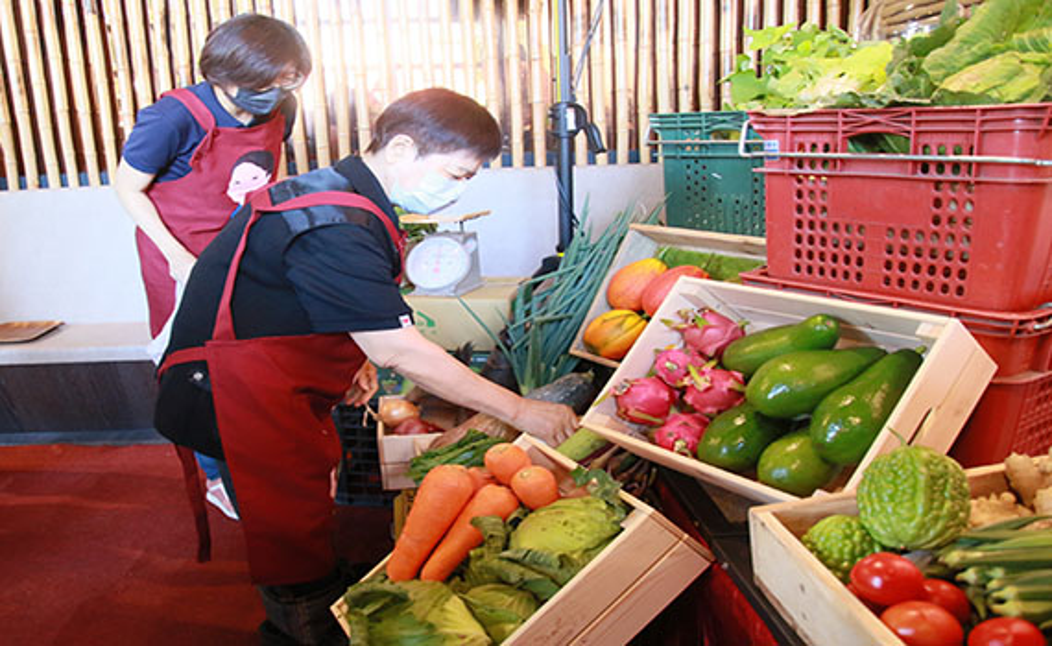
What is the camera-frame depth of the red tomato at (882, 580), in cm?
85.1
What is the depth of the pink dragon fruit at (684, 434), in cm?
138.7
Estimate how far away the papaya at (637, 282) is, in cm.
216.0
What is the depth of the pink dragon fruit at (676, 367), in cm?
150.2
